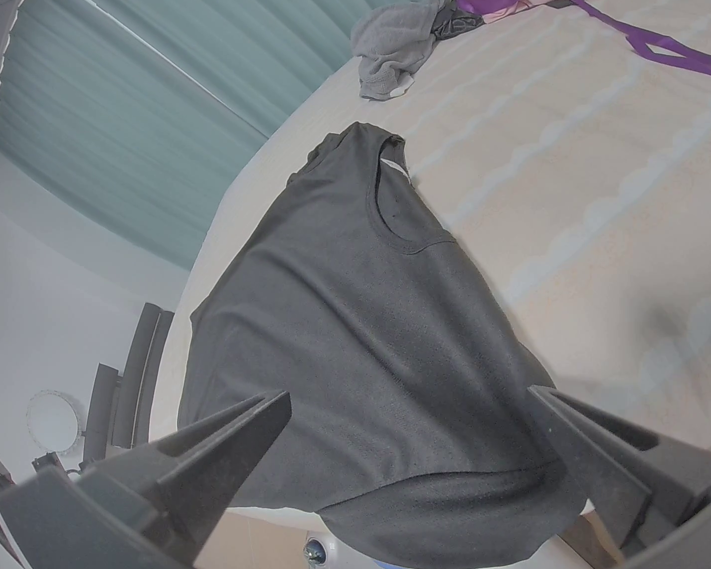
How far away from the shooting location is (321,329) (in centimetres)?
22.4

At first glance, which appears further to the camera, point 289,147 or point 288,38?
point 288,38

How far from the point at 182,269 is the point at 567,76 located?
305.0cm

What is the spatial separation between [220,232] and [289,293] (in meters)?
0.776

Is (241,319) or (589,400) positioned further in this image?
(241,319)

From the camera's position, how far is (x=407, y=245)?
0.606 feet

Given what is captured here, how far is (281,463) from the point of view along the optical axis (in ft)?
0.647

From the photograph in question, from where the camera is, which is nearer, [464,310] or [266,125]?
[464,310]

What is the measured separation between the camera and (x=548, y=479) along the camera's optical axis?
2.89 inches

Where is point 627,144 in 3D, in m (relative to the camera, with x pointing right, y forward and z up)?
(0.164, 0.089, 0.085)

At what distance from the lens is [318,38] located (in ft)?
3.501

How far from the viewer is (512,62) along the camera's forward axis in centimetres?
18.9

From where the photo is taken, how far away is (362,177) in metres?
0.275

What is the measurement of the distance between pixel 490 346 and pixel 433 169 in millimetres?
165

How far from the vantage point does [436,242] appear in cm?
16.7

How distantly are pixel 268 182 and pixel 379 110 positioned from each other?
398mm

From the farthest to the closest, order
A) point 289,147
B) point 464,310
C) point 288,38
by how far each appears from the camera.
point 288,38
point 289,147
point 464,310

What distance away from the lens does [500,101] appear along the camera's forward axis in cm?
18.2

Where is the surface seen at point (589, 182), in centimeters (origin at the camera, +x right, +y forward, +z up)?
(13.7, 10.6, 6.0)

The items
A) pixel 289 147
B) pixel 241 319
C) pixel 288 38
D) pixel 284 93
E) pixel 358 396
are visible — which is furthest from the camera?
pixel 284 93

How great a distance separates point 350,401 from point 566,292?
148 mm

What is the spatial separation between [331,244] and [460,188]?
5.56 inches

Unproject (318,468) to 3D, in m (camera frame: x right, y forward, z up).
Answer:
(-0.030, 0.165, -0.130)
